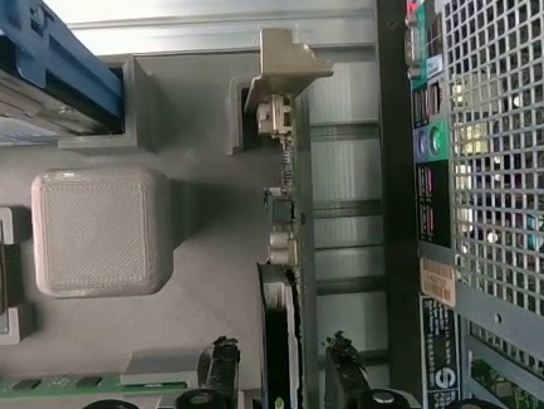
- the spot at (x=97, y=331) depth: 9.7 in
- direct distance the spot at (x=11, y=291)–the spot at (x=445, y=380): 8.5 in
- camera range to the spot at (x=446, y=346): 9.5 in
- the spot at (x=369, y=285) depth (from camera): 10.2 in
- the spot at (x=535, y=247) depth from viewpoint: 5.8 in
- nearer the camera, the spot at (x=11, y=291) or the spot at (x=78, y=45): The spot at (x=78, y=45)
